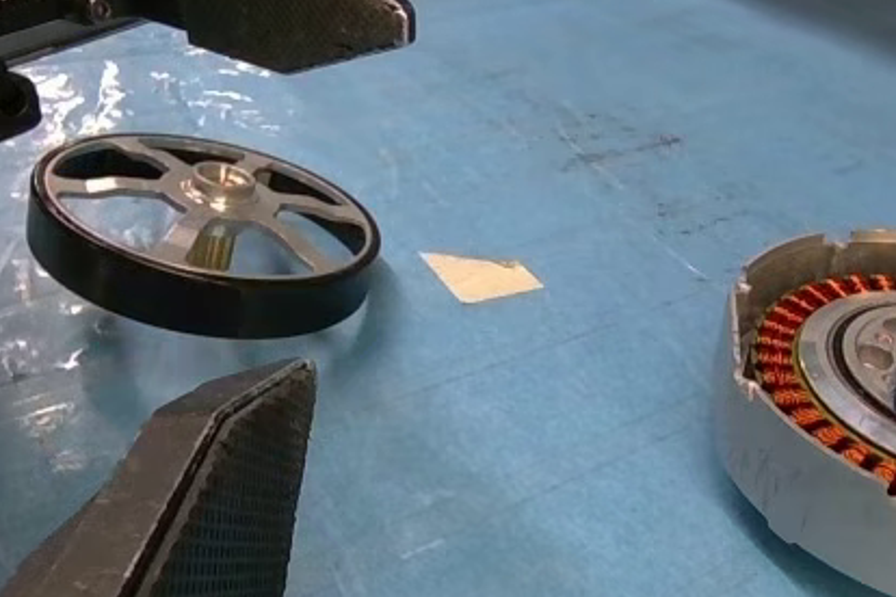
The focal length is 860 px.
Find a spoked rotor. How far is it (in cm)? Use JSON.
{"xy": [202, 230], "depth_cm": 19.4}
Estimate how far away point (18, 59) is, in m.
0.168
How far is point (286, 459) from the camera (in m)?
0.092
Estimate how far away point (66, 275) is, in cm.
17.8
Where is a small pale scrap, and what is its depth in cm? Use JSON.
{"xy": [479, 275], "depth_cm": 23.6}
